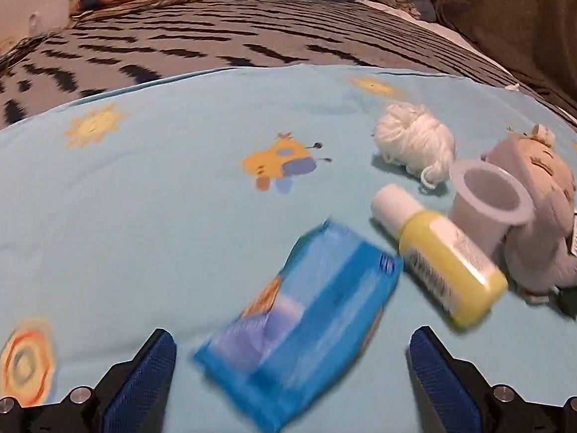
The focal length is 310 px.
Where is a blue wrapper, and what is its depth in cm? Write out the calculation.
Location: (302, 329)
Edges: (275, 295), (350, 364)
Span in the image = √((350 - 275)² + (364 - 295)²) = 102 px
Actual span ≈ 3.7 cm
Distance = focal length × actual span / span in the image = 310 × 3.7 / 102 = 11.2 cm
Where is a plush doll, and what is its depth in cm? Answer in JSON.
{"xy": [543, 215], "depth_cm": 11.0}
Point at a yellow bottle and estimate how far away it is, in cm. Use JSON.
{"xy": [443, 257], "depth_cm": 12.4}
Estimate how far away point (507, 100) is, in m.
0.399
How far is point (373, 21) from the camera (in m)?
0.769
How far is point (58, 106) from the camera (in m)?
0.244
